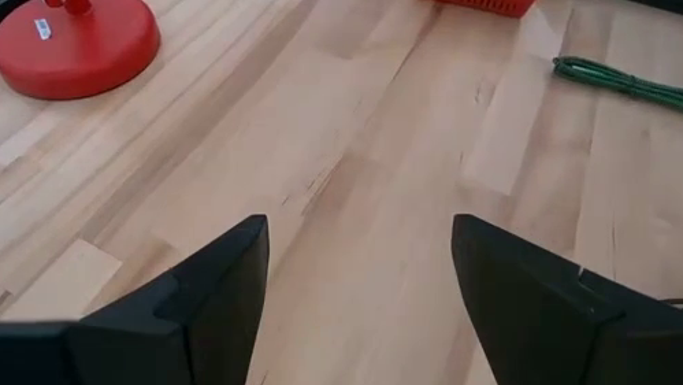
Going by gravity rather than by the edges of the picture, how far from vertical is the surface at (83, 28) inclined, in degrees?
approx. 88 deg
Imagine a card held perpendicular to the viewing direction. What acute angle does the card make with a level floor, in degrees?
approx. 34 deg
